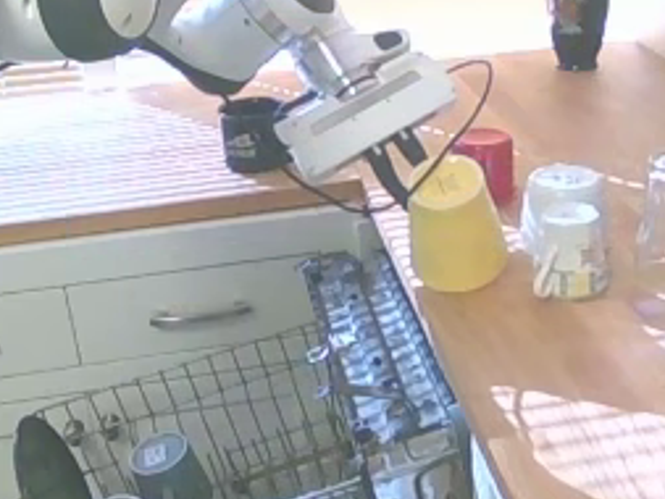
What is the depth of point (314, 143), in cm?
112.6
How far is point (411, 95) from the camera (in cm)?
115.3
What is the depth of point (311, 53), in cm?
113.8
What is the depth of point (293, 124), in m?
1.130
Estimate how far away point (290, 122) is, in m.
1.131
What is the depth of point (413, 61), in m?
1.161
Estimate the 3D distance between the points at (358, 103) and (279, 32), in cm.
12.6
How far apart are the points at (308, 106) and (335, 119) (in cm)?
3.8
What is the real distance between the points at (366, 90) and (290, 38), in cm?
11.2
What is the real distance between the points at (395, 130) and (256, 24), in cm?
19.2
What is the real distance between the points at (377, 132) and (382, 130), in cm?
0.7
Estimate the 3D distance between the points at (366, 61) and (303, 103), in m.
0.086
